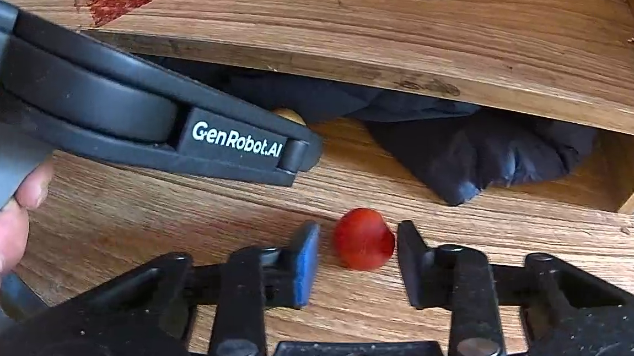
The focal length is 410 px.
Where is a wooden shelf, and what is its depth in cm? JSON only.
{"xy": [408, 27], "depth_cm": 16.4}
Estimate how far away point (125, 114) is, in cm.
6.7
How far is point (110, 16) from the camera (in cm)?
16.9
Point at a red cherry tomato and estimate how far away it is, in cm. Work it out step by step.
Position in the image: (364, 238)
Edges: (346, 213), (378, 268)
Size in pixels = sqrt((378 - 346)^2 + (268 - 213)^2) = 64 px
Actual size ≈ 2.6 cm
Depth = focal length * actual size / size in pixels = 410 * 2.6 / 64 = 16.7 cm
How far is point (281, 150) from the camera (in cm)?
10.7
